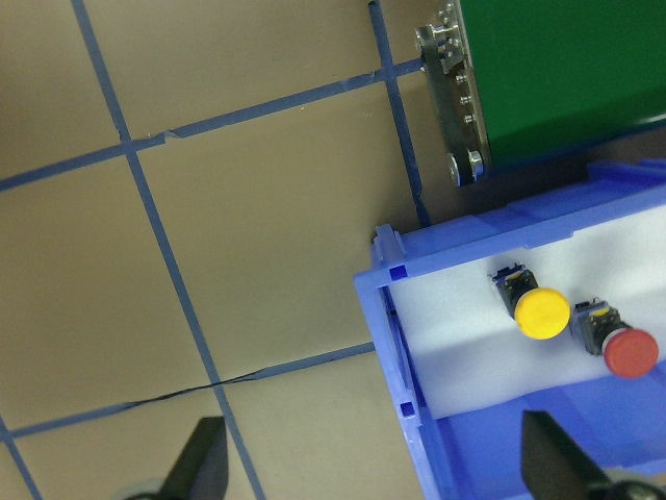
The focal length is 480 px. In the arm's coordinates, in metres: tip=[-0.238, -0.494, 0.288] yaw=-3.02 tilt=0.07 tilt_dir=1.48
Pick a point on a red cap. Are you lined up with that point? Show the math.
Red cap: at (632, 349)
Where the gripper would land: (357, 297)
Error right in the image ≈ 0.200 m
Error up in the image ≈ -0.053 m
Image right, in the arm's axes = (cos(yaw), sin(yaw)) = (cos(-3.02), sin(-3.02)) = (-0.993, -0.121)
Image up, in the arm's axes = (-sin(yaw), cos(yaw)) = (0.121, -0.993)
Move = error right · image right + error up · image up = 0.200 · (-0.993, -0.121) + (-0.053) · (0.121, -0.993) = (-0.205, 0.028) m
New position = tip + move = (-0.238, -0.494) + (-0.205, 0.028) = (-0.443, -0.466) m
Distance to move = √((-0.205)² + 0.028²) = 0.207 m
Lined up (within 0.02 m)? 0.207 ≥ 0.02, so no
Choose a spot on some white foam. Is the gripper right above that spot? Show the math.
White foam: at (475, 361)
Where the gripper would land: (357, 297)
Error right in the image ≈ 0.108 m
Error up in the image ≈ -0.096 m
Image right, in the arm's axes = (cos(yaw), sin(yaw)) = (cos(-3.02), sin(-3.02)) = (-0.993, -0.121)
Image up, in the arm's axes = (-sin(yaw), cos(yaw)) = (0.121, -0.993)
Move = error right · image right + error up · image up = 0.108 · (-0.993, -0.121) + (-0.096) · (0.121, -0.993) = (-0.119, 0.082) m
New position = tip + move = (-0.238, -0.494) + (-0.119, 0.082) = (-0.357, -0.412) m
Distance to move = √((-0.119)² + 0.082²) = 0.145 m
Lined up (within 0.02 m)? 0.145 ≥ 0.02, so no
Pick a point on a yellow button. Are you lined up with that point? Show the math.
Yellow button: at (542, 313)
Where the gripper would land: (357, 297)
Error right in the image ≈ 0.131 m
Error up in the image ≈ -0.022 m
Image right, in the arm's axes = (cos(yaw), sin(yaw)) = (cos(-3.02), sin(-3.02)) = (-0.993, -0.121)
Image up, in the arm's axes = (-sin(yaw), cos(yaw)) = (0.121, -0.993)
Move = error right · image right + error up · image up = 0.131 · (-0.993, -0.121) + (-0.022) · (0.121, -0.993) = (-0.133, 0.006) m
New position = tip + move = (-0.238, -0.494) + (-0.133, 0.006) = (-0.371, -0.488) m
Distance to move = √((-0.133)² + 0.006²) = 0.133 m
Lined up (within 0.02 m)? 0.133 ≥ 0.02, so no
